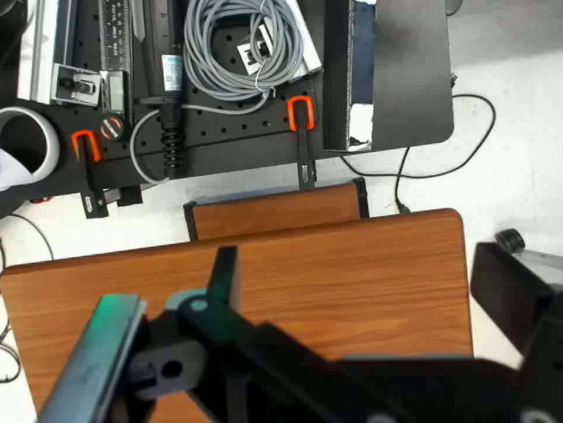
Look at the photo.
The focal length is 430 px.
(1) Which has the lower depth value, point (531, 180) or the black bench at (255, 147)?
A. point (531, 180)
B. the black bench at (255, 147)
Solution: B
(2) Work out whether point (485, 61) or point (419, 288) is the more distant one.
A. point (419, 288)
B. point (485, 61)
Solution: B
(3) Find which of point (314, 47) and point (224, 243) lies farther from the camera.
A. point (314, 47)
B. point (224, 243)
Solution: B
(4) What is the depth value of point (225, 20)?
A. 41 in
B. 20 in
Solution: B
